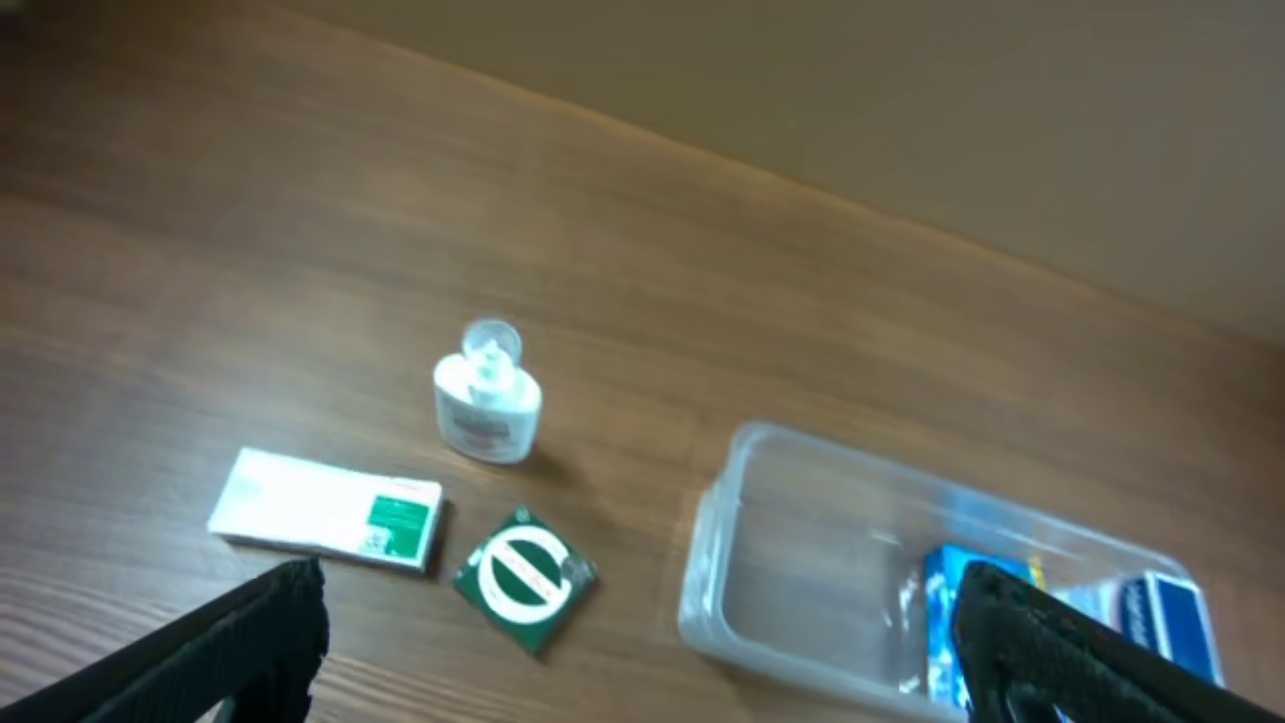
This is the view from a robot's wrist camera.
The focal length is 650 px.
Ignore everything else; how wide is the green square packet located at [523, 581], in m? Number only.
Answer:
0.069
Estimate how far from the lens the container located at [804, 585] is. Measure in m. Number only.
Answer:
0.456
What's the range from the camera to the green square packet located at [523, 581], in m? Number only.
Answer:
0.390
How much is the distance from the container located at [804, 585] to the green square packet located at [523, 581], in m? Number only.
Answer:
0.198
